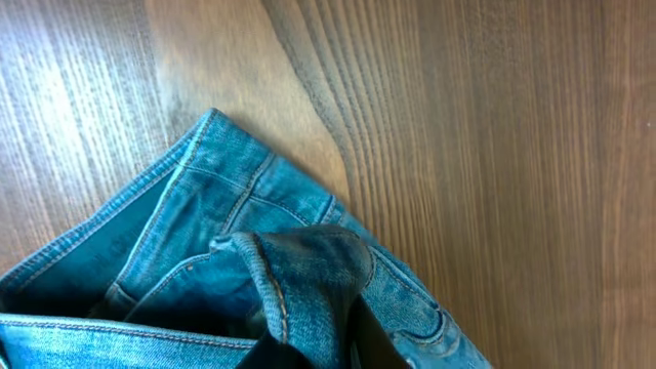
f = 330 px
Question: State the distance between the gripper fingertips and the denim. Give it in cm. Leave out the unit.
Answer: 10.4

